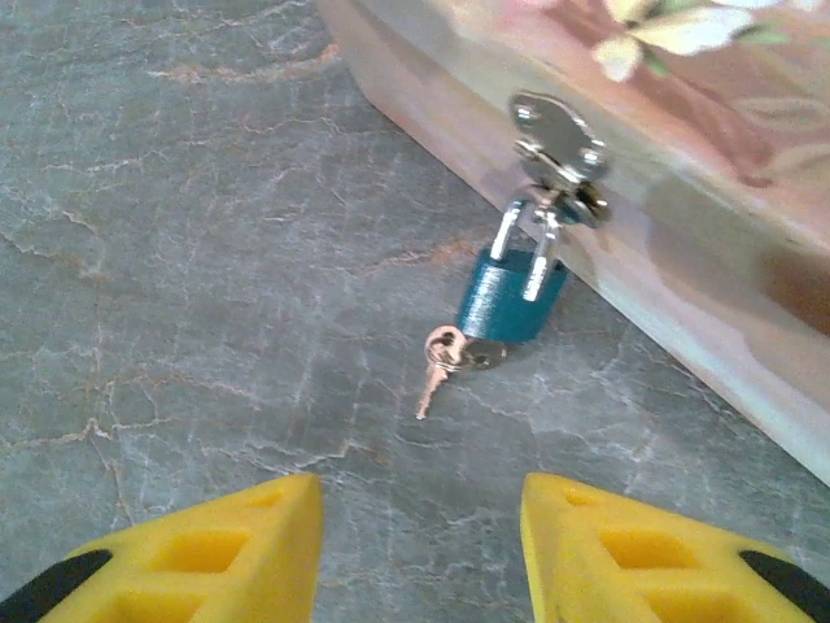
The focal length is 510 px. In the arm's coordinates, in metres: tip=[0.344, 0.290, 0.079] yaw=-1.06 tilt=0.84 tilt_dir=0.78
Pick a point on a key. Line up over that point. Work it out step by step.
Key: at (436, 371)
Where the gripper would land: (480, 494)
Offset right in the picture ≈ -0.013 m
Offset up in the picture ≈ 0.037 m
Picture right, in the arm's axes = (cos(yaw), sin(yaw)) = (cos(-1.06), sin(-1.06)) = (0.489, -0.872)
Picture up, in the arm's axes = (-sin(yaw), cos(yaw)) = (0.872, 0.489)
Move = offset right * picture right + offset up * picture up = -0.013 * (0.489, -0.872) + 0.037 * (0.872, 0.489) = (0.026, 0.029) m
Goal = tip + move = (0.344, 0.290) + (0.026, 0.029) = (0.370, 0.319) m
Length of the move = sqrt(0.026^2 + 0.029^2) = 0.039 m
Lined up before the move (within 0.02 m)? 0.039 >= 0.02, so no
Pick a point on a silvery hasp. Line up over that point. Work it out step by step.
Silvery hasp: at (558, 144)
Where the gripper would land: (480, 494)
Offset right in the picture ≈ 0.030 m
Offset up in the picture ≈ 0.061 m
Picture right, in the arm's axes = (cos(yaw), sin(yaw)) = (cos(-1.06), sin(-1.06)) = (0.489, -0.872)
Picture up, in the arm's axes = (-sin(yaw), cos(yaw)) = (0.872, 0.489)
Move = offset right * picture right + offset up * picture up = 0.030 * (0.489, -0.872) + 0.061 * (0.872, 0.489) = (0.068, 0.004) m
Goal = tip + move = (0.344, 0.290) + (0.068, 0.004) = (0.412, 0.294) m
Length of the move = sqrt(0.068^2 + 0.004^2) = 0.068 m
Lined up before the move (within 0.02 m)? 0.068 >= 0.02, so no
